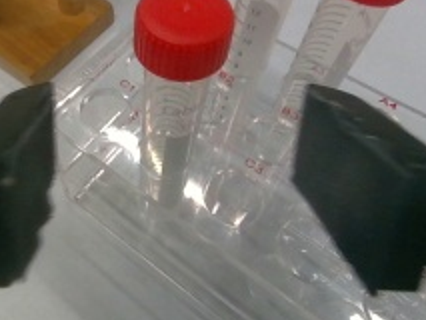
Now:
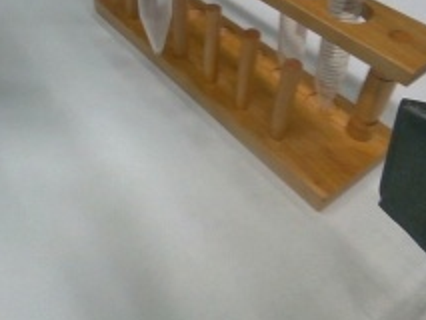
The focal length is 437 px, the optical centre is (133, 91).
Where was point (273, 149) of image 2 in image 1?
out of view
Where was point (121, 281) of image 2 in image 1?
out of view
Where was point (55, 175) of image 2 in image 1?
out of view
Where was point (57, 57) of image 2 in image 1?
out of view
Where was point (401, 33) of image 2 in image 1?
out of view
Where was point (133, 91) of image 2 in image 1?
out of view
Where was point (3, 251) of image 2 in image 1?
out of view
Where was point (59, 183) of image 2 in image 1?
out of view
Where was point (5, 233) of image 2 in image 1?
out of view
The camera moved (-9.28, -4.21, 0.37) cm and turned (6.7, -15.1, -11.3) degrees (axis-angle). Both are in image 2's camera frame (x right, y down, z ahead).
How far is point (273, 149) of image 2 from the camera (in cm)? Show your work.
In image 1: out of view, so can't triangulate
Depth by eye ~ 25.0 cm
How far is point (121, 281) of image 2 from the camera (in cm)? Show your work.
In image 1: out of view, so can't triangulate
Depth by eye ~ 21.9 cm
